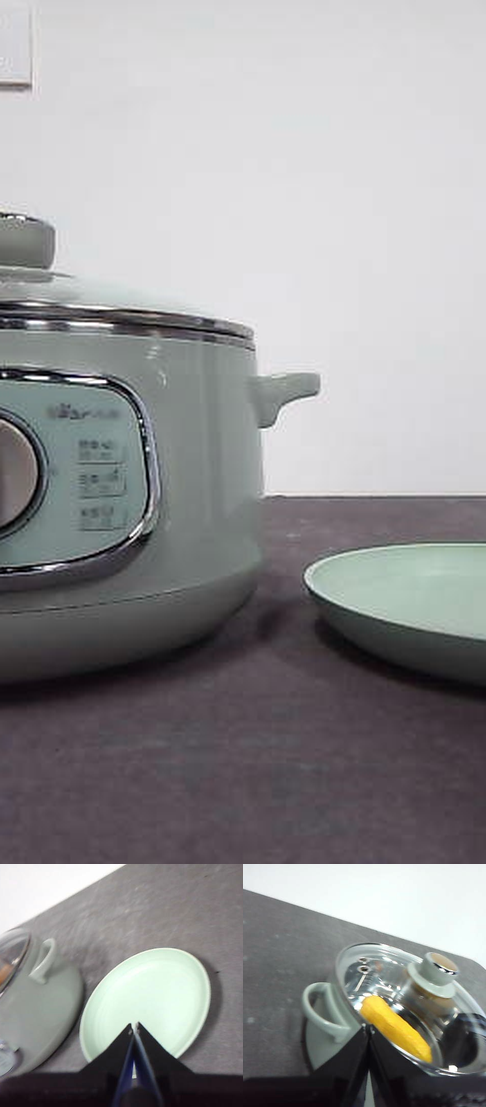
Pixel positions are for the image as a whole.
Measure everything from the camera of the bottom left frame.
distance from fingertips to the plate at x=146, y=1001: 20.5 centimeters
